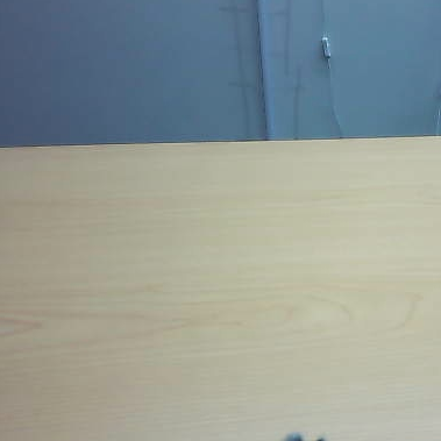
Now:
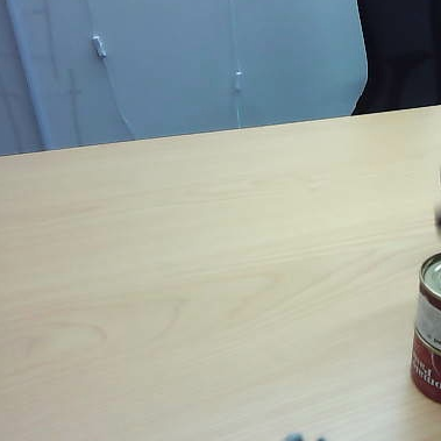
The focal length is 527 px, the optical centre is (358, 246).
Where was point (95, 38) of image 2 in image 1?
[324, 40]
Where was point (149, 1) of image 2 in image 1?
[376, 7]
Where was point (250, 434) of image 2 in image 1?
out of view
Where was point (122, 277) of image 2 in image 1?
[362, 265]
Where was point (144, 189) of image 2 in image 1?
[377, 184]
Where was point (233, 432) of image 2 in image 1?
out of view
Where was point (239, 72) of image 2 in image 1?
out of view
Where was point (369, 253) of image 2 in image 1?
out of view
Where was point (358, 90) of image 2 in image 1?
out of view
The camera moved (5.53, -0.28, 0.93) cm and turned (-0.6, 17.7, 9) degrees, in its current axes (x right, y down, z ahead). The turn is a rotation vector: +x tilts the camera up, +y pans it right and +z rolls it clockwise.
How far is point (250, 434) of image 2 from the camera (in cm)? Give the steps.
Match in image 1: out of view, so can't triangulate
Estimated depth ~ 28.8 cm
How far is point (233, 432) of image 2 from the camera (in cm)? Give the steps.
Match in image 1: out of view, so can't triangulate
Estimated depth ~ 28.9 cm
